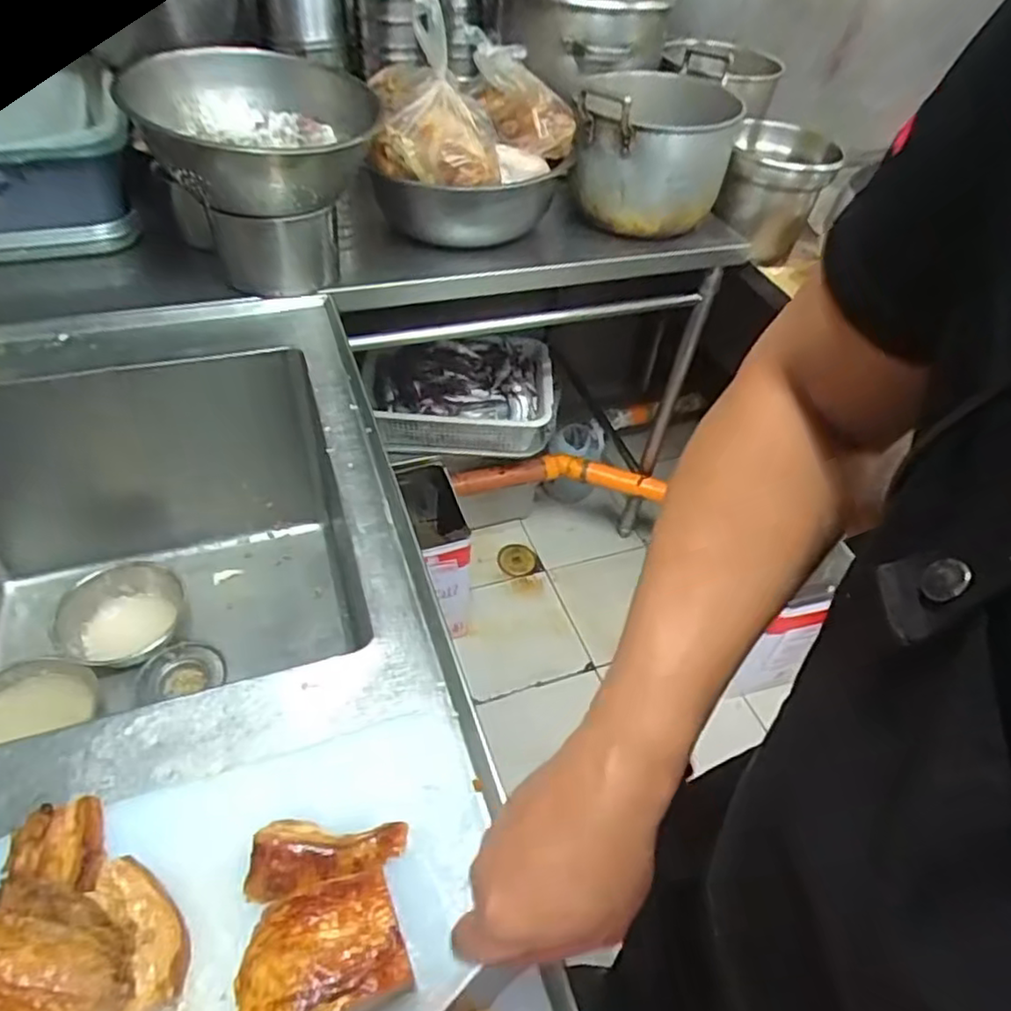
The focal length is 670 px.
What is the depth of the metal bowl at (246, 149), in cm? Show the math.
Edges: (112, 89), (371, 145)
Actual span: about 36.2 cm
Span in the image = sqrt((371 - 112)^2 + (145 - 89)^2) = 265 px
Distance from the camera = focal length * actual span / span in the image = 670 * 36.2 / 265 = 91.5 cm
